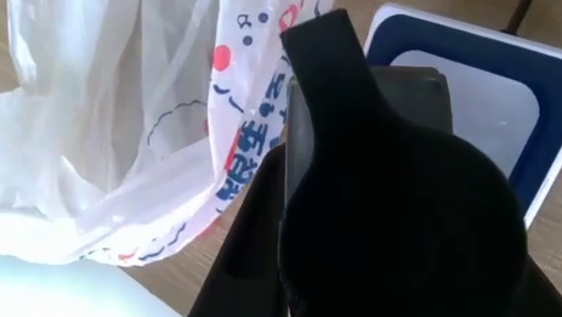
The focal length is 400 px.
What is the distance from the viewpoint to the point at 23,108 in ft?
1.025

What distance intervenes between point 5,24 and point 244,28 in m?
0.373

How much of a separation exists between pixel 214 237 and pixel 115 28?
0.535ft

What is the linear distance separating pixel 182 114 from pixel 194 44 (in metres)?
0.050

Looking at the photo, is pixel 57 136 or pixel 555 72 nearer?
pixel 555 72

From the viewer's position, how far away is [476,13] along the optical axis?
199 millimetres

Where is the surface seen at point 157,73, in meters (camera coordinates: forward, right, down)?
(0.300, -0.089, -0.061)

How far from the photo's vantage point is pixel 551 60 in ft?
0.458

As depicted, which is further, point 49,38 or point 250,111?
point 49,38

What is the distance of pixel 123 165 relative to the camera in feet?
1.056

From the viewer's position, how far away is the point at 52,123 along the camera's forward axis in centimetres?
31.3

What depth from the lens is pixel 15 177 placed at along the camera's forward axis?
0.299 meters

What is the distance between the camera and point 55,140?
1.030 ft

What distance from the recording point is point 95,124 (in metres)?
0.320

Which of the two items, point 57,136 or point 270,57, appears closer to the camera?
point 270,57

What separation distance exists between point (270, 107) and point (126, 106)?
166 mm

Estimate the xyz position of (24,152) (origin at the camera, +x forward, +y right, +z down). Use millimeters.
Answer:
(307, -185, -4)

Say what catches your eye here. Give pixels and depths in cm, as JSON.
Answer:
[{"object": "bag", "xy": [114, 119], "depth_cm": 32.1}]
